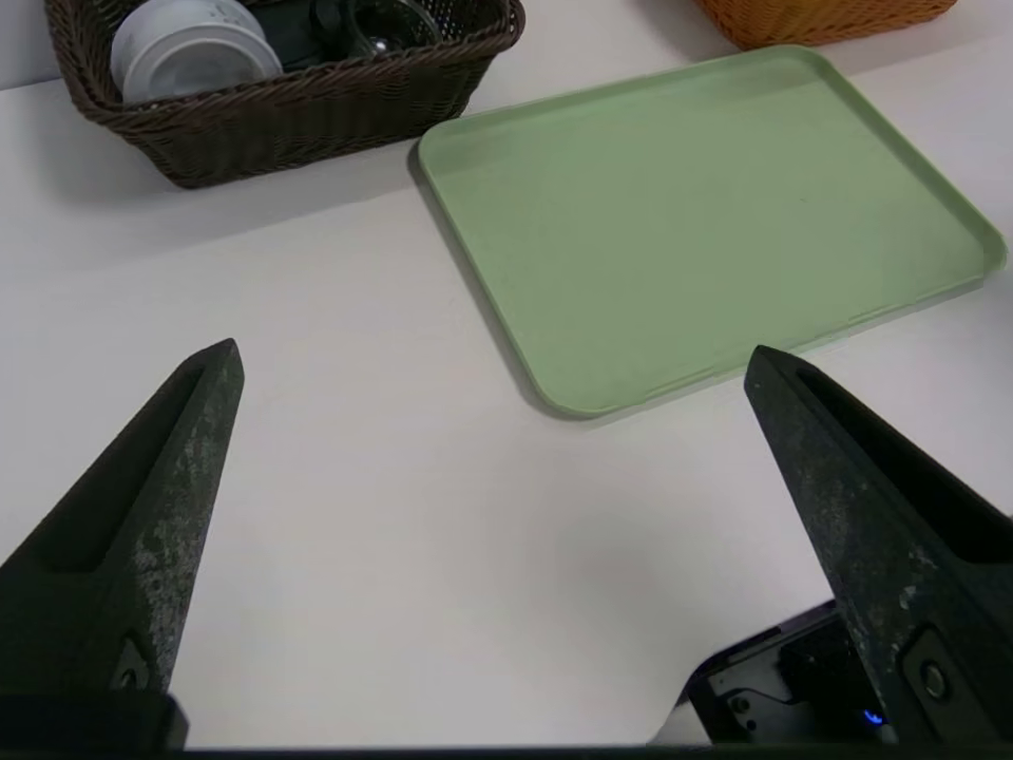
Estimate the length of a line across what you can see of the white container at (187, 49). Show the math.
Physical size ≈ 9.7 cm
Opposite edges: (111, 56), (263, 32)
Apparent size = √((263 − 111)² + (56 − 32)²) = 154 px
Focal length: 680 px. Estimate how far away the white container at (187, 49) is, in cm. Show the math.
Depth = focal length × physical size / apparent size = 680 × 9.7 / 154 = 42.8 cm
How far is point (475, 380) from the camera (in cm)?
43.0
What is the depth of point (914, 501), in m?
0.09
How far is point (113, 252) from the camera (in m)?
0.47
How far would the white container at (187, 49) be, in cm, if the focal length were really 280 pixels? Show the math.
Depth = focal length × physical size / apparent size = 280 × 9.7 / 154 = 17.6 cm
